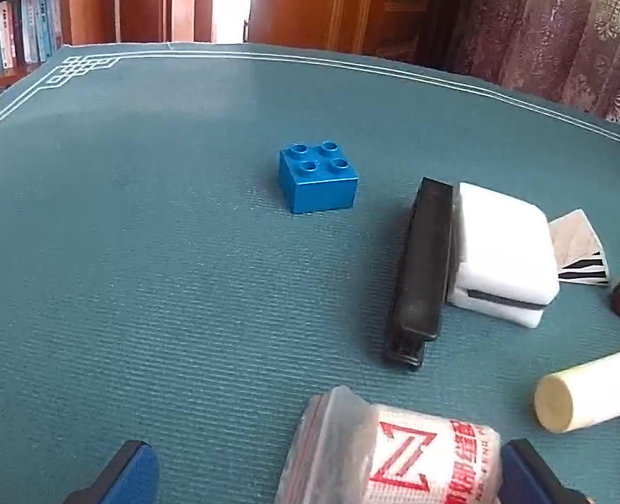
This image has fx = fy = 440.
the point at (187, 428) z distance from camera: 13 cm
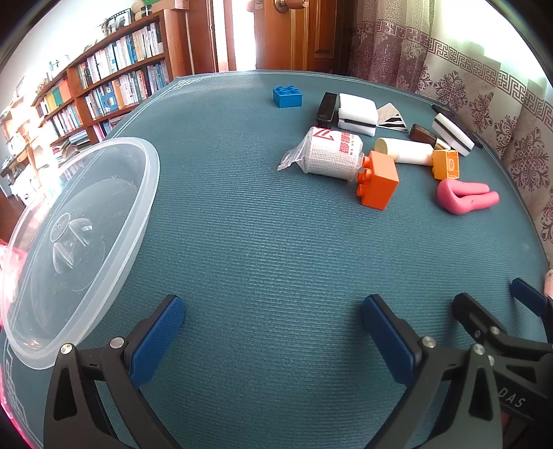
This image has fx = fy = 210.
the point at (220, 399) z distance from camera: 8 cm
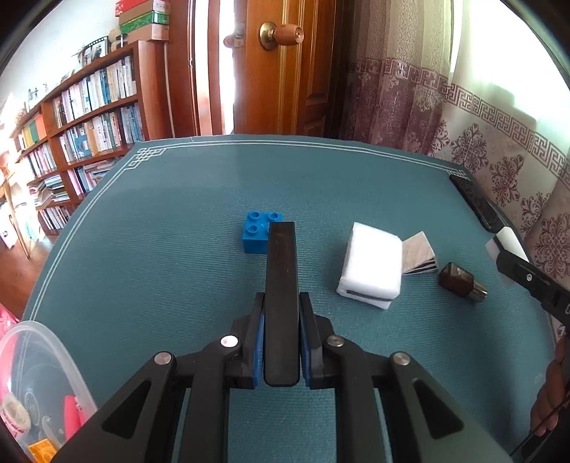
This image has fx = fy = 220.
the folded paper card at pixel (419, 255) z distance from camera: 17 cm
